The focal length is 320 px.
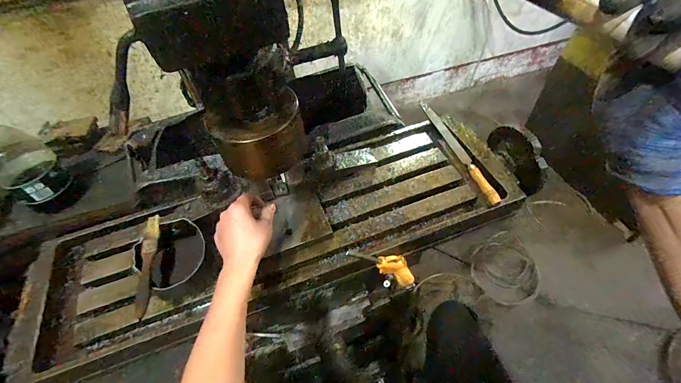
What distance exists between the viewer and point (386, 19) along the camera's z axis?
1.626 metres

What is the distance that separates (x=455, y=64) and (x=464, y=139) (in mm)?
1597

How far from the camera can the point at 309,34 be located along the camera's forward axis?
155.1cm

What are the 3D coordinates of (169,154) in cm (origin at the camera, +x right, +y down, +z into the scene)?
(-38.2, -8.3, 72.2)

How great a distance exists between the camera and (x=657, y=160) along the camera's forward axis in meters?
0.205

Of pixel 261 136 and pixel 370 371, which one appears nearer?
pixel 261 136

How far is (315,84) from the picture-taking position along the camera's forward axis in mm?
720

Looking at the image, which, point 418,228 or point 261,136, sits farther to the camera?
point 418,228

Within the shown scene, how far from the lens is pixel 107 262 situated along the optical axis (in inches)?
21.80

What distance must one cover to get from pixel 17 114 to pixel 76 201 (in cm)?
64.6

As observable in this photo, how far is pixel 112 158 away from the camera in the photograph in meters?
1.276

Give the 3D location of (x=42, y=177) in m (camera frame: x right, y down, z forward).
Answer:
(-1.020, -0.048, 1.109)

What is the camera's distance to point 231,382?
1.038ft

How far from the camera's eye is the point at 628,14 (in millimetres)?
194

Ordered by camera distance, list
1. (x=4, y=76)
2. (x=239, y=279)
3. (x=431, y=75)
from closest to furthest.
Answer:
(x=239, y=279) < (x=4, y=76) < (x=431, y=75)

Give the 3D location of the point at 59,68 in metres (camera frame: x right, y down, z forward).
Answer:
(-1.202, -0.528, 1.385)

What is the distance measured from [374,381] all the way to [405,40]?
1.668 meters

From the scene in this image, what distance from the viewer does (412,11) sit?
1625 millimetres

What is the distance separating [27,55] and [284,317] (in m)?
1.574

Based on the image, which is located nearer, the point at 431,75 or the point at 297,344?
the point at 297,344

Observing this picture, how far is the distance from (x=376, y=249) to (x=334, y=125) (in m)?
0.266

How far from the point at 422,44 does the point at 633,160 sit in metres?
1.797

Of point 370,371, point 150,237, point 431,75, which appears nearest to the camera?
point 150,237
